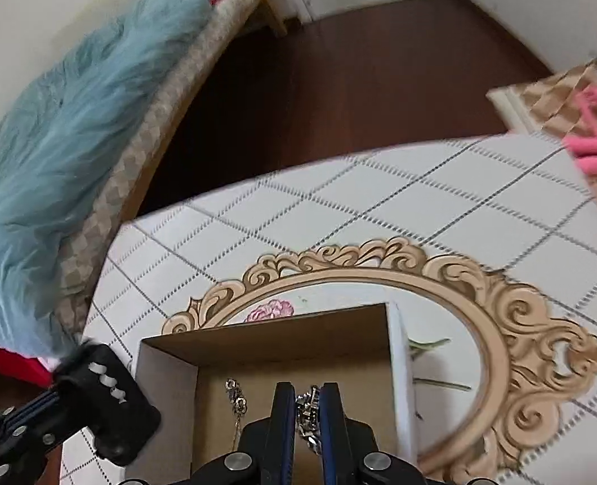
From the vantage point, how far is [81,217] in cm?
51.6

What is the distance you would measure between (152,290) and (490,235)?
331 millimetres

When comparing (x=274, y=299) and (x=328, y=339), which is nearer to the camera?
(x=328, y=339)

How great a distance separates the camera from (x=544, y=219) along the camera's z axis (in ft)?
0.740

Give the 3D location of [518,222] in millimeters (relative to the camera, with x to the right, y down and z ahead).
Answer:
(172, -23, 234)

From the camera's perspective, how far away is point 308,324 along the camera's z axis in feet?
0.635

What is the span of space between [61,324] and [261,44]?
2065 mm

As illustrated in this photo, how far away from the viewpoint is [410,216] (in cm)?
27.6

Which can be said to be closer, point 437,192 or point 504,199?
point 504,199

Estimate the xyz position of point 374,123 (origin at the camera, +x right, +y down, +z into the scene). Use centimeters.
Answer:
(24.2, -39.6, 107.7)

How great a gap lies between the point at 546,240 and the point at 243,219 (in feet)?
0.914

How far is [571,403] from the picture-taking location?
0.491 feet

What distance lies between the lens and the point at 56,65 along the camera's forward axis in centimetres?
149.8

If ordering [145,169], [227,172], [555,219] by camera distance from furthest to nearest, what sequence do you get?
[227,172], [145,169], [555,219]

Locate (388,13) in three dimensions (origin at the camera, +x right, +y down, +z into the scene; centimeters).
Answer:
(49.0, -134.6, 164.0)

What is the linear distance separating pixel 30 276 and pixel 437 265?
1.669ft

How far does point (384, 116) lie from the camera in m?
1.079

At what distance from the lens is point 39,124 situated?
4.182ft

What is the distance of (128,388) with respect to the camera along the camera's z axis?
0.465 ft

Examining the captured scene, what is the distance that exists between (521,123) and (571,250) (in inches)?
19.77

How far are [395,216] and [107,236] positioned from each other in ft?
1.660

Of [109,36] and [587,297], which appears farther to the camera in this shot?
[109,36]

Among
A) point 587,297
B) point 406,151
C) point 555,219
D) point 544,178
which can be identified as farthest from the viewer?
point 406,151
